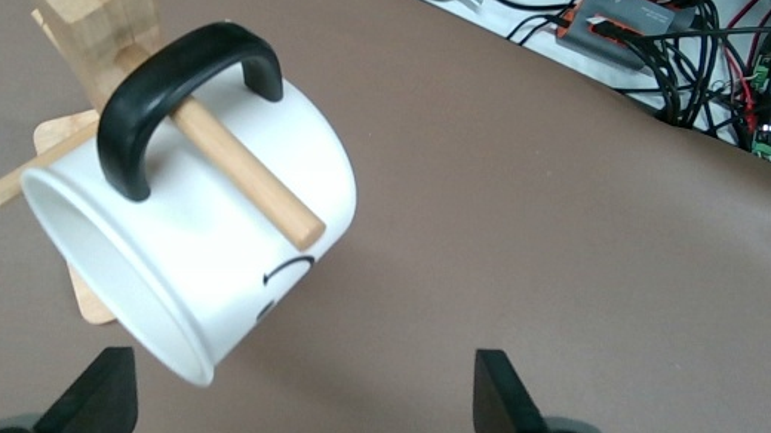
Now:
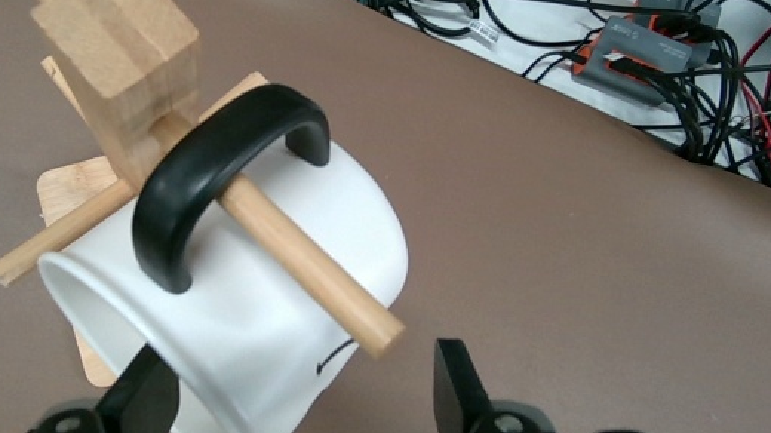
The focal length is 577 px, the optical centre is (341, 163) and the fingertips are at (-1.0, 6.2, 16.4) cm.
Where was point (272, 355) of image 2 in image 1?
[223, 264]
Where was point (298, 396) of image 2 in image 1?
[247, 304]
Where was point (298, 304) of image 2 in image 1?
[248, 219]
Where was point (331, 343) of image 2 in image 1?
[278, 258]
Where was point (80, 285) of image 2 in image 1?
[55, 196]
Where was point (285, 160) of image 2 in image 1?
[244, 96]
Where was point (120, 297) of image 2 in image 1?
[87, 203]
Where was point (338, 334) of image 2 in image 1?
[285, 249]
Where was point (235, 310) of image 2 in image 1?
[190, 221]
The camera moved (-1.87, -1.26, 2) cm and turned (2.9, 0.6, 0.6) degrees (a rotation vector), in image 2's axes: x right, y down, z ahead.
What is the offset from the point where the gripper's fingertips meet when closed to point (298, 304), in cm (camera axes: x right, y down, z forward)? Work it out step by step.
Same point in image 1: (248, 219)
Lens distortion: small
Without the rotation = (248, 219) rotated by (-2.9, -0.6, -0.6) degrees = (242, 250)
Parallax in x = 242 - 298 = -56 px
Pixels from centre = 242 - 341 = -99 px
Depth = (focal length · move right - pixels from centre · move ahead) / parallax = (577 · (-1.87) - (-99) · 2) / (-56) = (-1078.99 - (-198)) / (-56) = -880.99 / (-56) = 15.7 cm
Right of the camera = (x - centre x) · depth / focal length = (298 - 341) · 15.7 / 577 = -1.2 cm
Down from the camera = (y - centre y) · depth / focal length = (304 - 163) · 15.7 / 577 = 3.8 cm
Offset = (right, down, depth) - fingertips = (-1.2, 3.8, 15.7) - (-1.0, 6.2, 16.4) = (-0.2, -2.4, -0.7) cm
Between the fingers? no
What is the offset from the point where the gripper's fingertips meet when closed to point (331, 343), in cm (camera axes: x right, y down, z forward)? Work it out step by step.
Same point in image 1: (278, 258)
Lens distortion: small
Without the rotation = (278, 258) rotated by (-2.9, -0.6, -0.6) degrees = (272, 289)
Parallax in x = 272 - 331 = -59 px
Pixels from centre = 272 - 341 = -69 px
Depth = (focal length · move right - pixels from centre · move ahead) / parallax = (577 · (-1.87) - (-69) · 2) / (-59) = (-1078.99 - (-138)) / (-59) = -940.99 / (-59) = 15.9 cm
Right of the camera = (x - centre x) · depth / focal length = (331 - 341) · 15.9 / 577 = -0.3 cm
Down from the camera = (y - centre y) · depth / focal length = (343 - 163) · 15.9 / 577 = 5.0 cm
Offset = (right, down, depth) - fingertips = (-0.3, 5.0, 15.9) - (-1.0, 6.2, 16.4) = (0.7, -1.2, -0.5) cm
Between the fingers? maybe
